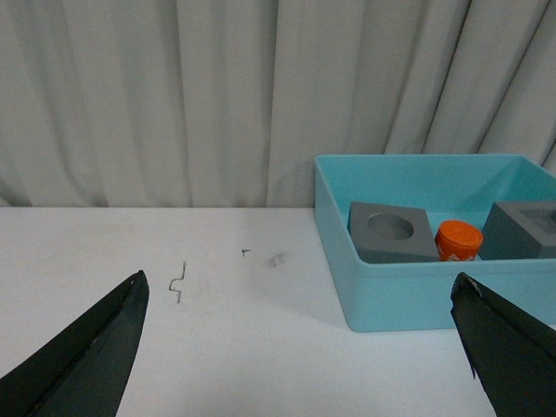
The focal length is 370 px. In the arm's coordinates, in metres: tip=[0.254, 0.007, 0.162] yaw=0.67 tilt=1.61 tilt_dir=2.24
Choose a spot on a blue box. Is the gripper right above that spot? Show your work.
Blue box: at (399, 295)
Spot straight below the gripper: below the picture
Gap right in the picture ≈ 0.135 m
Gap up in the picture ≈ 0.196 m
Picture right, in the arm's axes = (cos(yaw), sin(yaw)) = (cos(0.67), sin(0.67)) = (0.784, 0.621)
Picture up, in the arm's axes = (-sin(yaw), cos(yaw)) = (-0.621, 0.784)
Move = gap right × picture right + gap up × picture up = 0.135 × (0.784, 0.621) + 0.196 × (-0.621, 0.784) = (-0.016, 0.237) m
Target = tip + move = (0.254, 0.007) + (-0.016, 0.237) = (0.238, 0.244) m
Length of the move = √((-0.016)² + 0.237²) = 0.238 m
Lined up (within 0.02 m)? 0.238 ≥ 0.02, so no
